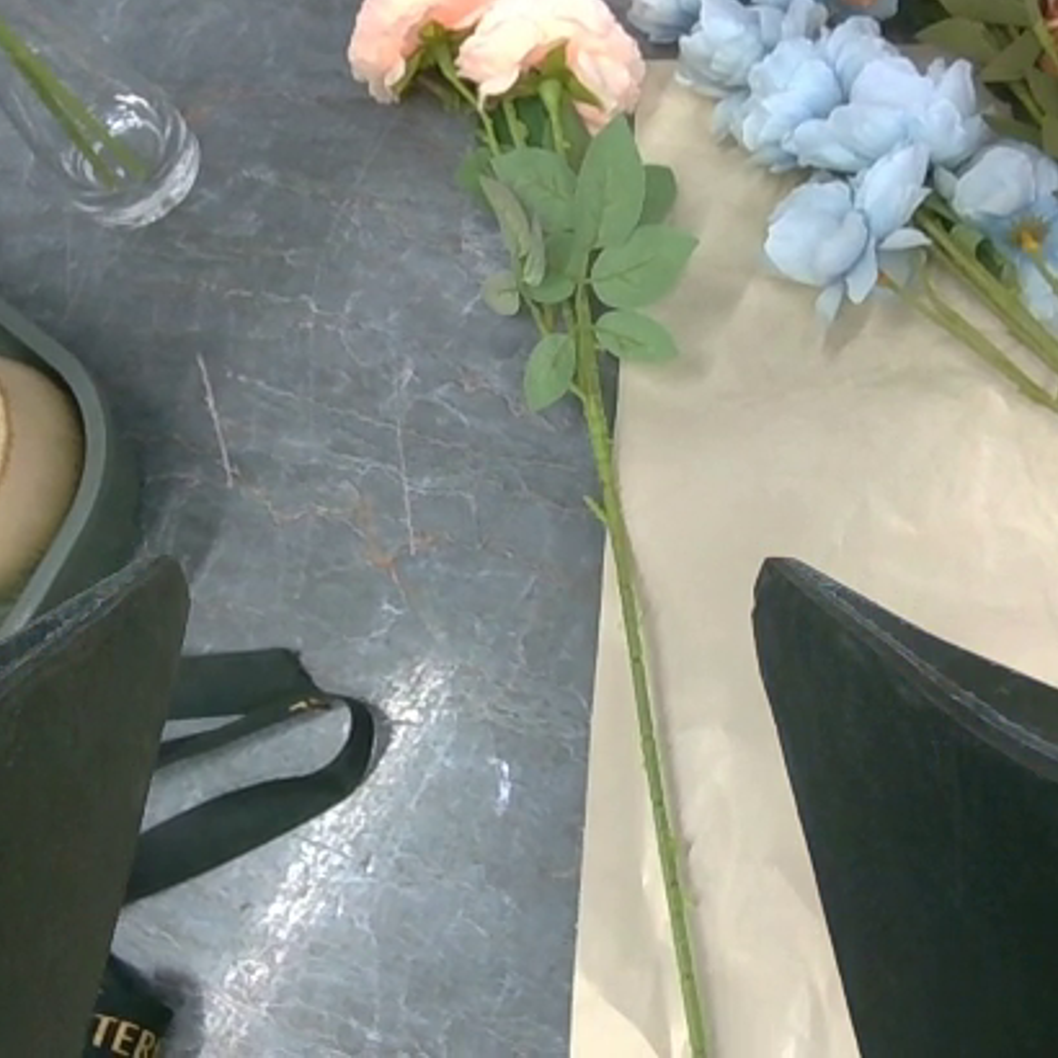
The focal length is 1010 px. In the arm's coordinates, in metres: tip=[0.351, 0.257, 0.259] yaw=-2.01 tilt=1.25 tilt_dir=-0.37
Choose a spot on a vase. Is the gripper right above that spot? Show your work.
Vase: pixel (119, 148)
Spot straight below the gripper: (612, 738)
Offset right in the picture ≈ -0.204 m
Offset up in the picture ≈ 0.261 m
Picture right, in the arm's axes = (cos(yaw), sin(yaw)) = (cos(-2.01), sin(-2.01)) = (-0.425, -0.905)
Picture up, in the arm's axes = (-sin(yaw), cos(yaw)) = (0.905, -0.425)
Move = offset right × picture right + offset up × picture up = -0.204 × (-0.425, -0.905) + 0.261 × (0.905, -0.425) = (0.323, 0.074) m
New position = tip + move = (0.351, 0.257) + (0.323, 0.074) = (0.674, 0.331) m
Length of the move = √(0.323² + 0.074²) = 0.331 m
Lined up (within 0.02 m)? 0.331 ≥ 0.02, so no
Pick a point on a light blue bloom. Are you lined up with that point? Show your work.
Light blue bloom: pixel (837, 233)
Spot straight below the gripper: (612, 738)
Offset right in the picture ≈ 0.095 m
Offset up in the picture ≈ 0.166 m
Picture right, in the arm's axes = (cos(yaw), sin(yaw)) = (cos(-2.01), sin(-2.01)) = (-0.425, -0.905)
Picture up, in the arm's axes = (-sin(yaw), cos(yaw)) = (0.905, -0.425)
Move = offset right × picture right + offset up × picture up = 0.095 × (-0.425, -0.905) + 0.166 × (0.905, -0.425) = (0.110, -0.157) m
New position = tip + move = (0.351, 0.257) + (0.110, -0.157) = (0.461, 0.100) m
Length of the move = √(0.110² + (-0.157)²) = 0.192 m
Lined up (within 0.02 m)? 0.192 ≥ 0.02, so no
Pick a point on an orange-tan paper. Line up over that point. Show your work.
Orange-tan paper: pixel (873, 458)
Spot straight below the gripper: (612, 738)
Offset right in the picture ≈ 0.105 m
Offset up in the picture ≈ 0.098 m
Picture right, in the arm's axes = (cos(yaw), sin(yaw)) = (cos(-2.01), sin(-2.01)) = (-0.425, -0.905)
Picture up, in the arm's axes = (-sin(yaw), cos(yaw)) = (0.905, -0.425)
Move = offset right × picture right + offset up × picture up = 0.105 × (-0.425, -0.905) + 0.098 × (0.905, -0.425) = (0.044, -0.137) m
New position = tip + move = (0.351, 0.257) + (0.044, -0.137) = (0.395, 0.120) m
Length of the move = √(0.044² + (-0.137)²) = 0.144 m
Lined up to begin with (within 0.02 m)? 0.144 ≥ 0.02, so no
